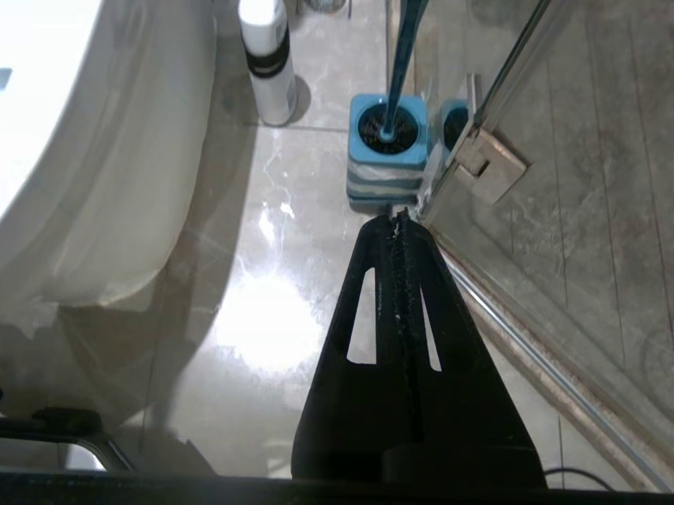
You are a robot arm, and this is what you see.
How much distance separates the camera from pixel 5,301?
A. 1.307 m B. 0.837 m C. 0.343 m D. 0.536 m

C.

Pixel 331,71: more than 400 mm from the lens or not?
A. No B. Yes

B.

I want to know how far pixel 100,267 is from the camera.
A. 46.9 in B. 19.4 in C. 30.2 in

B.

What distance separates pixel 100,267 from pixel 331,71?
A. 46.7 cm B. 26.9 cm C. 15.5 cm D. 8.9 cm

A.

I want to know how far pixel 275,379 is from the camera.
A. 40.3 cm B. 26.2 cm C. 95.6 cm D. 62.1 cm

D.

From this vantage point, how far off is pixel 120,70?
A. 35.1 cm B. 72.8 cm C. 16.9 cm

A.

